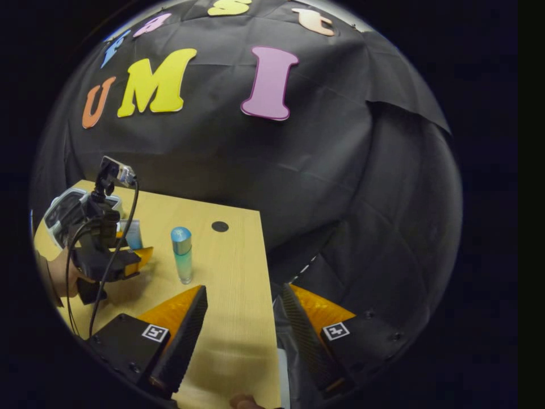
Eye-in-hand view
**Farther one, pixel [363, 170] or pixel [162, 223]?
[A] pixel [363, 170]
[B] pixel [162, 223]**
A

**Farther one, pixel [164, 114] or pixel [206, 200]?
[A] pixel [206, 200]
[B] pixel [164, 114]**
A

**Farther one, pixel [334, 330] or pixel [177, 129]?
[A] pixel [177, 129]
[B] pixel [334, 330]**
A

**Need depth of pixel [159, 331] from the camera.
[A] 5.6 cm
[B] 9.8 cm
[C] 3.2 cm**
A

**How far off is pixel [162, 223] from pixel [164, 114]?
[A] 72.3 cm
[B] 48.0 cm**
B

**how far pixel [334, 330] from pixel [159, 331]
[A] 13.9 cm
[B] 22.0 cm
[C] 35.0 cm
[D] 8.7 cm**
D

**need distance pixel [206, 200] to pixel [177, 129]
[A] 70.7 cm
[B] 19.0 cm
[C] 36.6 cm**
C

